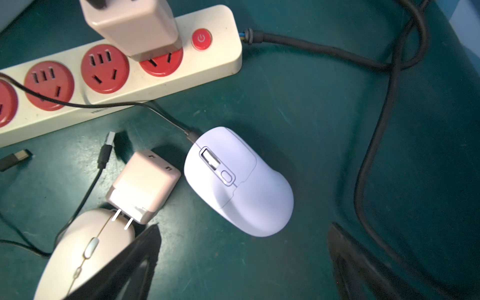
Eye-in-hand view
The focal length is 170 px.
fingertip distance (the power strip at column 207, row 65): 128mm
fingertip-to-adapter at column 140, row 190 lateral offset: left: 83mm
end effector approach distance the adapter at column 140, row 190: 46mm
